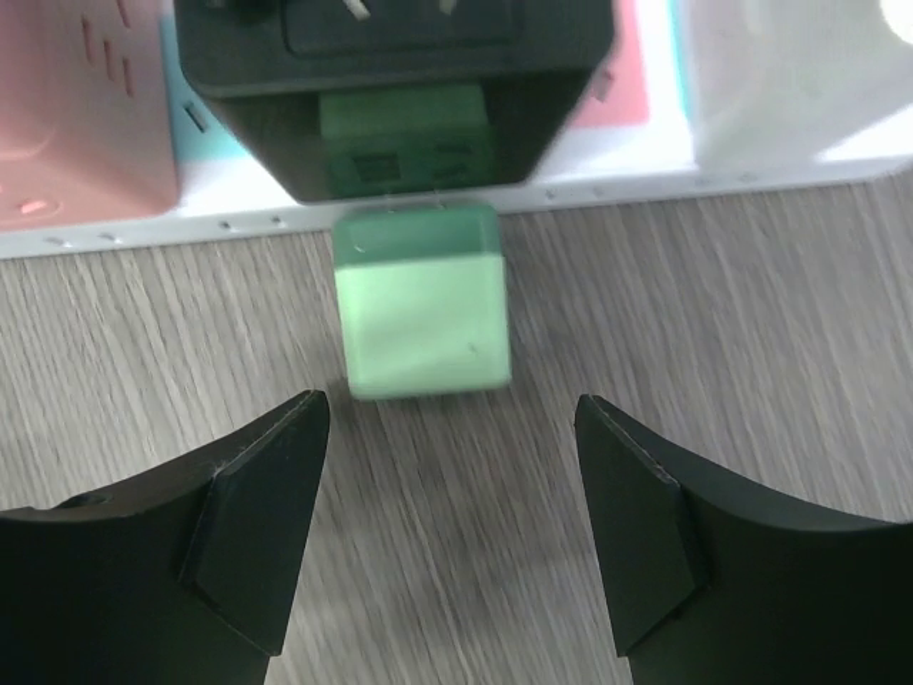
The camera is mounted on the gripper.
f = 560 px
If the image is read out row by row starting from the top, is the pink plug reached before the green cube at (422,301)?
yes

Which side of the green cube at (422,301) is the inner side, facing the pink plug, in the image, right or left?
left

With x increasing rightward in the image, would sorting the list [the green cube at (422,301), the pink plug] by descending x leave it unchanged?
yes

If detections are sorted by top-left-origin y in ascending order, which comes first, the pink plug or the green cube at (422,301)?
the pink plug

